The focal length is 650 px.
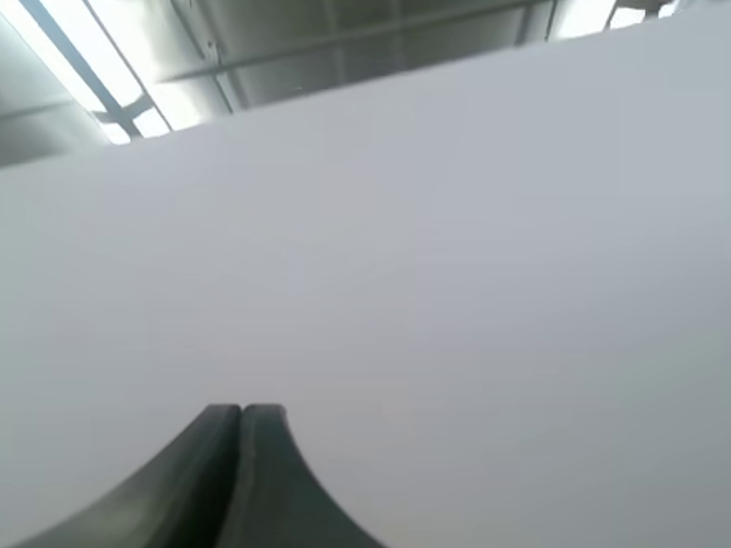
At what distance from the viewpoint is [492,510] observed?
506 mm

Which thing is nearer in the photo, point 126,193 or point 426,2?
point 126,193

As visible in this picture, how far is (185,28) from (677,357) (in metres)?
1.834

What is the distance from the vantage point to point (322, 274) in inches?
22.44

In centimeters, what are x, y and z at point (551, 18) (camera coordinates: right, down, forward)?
(62.9, -86.7, 222.3)

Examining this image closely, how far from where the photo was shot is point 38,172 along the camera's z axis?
0.638 meters

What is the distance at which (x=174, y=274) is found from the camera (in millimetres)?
583

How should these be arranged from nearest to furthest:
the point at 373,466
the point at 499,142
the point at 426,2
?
the point at 373,466 → the point at 499,142 → the point at 426,2

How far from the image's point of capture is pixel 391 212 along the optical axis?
1.910 ft

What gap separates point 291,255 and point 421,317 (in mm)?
130

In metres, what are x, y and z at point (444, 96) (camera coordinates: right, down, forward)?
(0.073, -0.167, 0.612)

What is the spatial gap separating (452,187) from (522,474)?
0.820ft

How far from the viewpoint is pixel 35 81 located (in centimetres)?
203.7

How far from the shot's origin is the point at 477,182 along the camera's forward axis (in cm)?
58.5

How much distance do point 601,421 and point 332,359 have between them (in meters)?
0.219

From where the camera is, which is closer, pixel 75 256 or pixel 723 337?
pixel 723 337

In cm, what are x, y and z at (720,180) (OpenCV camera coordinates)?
(29.9, -7.9, 56.5)

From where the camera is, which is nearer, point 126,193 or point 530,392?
point 530,392

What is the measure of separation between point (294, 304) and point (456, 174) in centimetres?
18.7

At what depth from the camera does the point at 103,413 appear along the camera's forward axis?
557mm

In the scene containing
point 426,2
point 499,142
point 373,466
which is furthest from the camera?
point 426,2

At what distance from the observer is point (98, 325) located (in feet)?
1.886

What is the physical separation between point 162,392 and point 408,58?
195.4 centimetres
